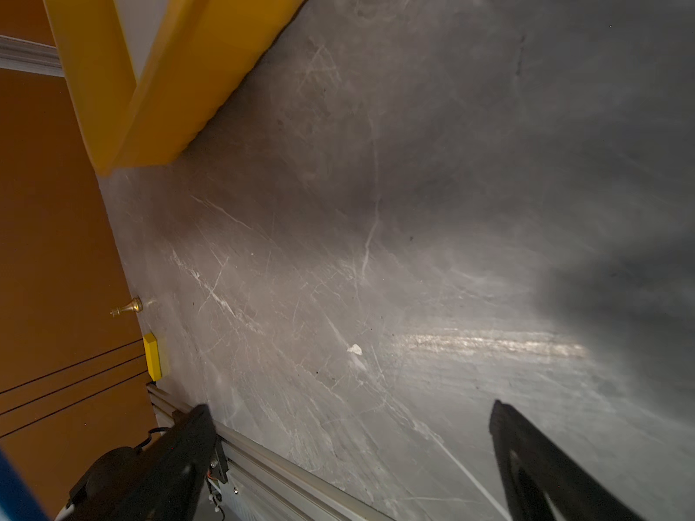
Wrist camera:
Query: What's the length of the vector from the yellow block at x=152, y=357 to the point at x=596, y=429? Tell me briefly.
Result: roughly 68.1 cm
Query: How far apart, point to point, are the point at x=557, y=262 and the point at x=126, y=498? Answer in a sentence.
Result: It's about 14.8 cm.
Query: The point at x=596, y=429 or the yellow block at x=152, y=357, farther from camera? Answer in a sentence.
Result: That's the yellow block at x=152, y=357.
Query: Which has the larger depth value, the point at x=666, y=498 or the point at x=297, y=49? Answer in a sentence.
Result: That would be the point at x=297, y=49.
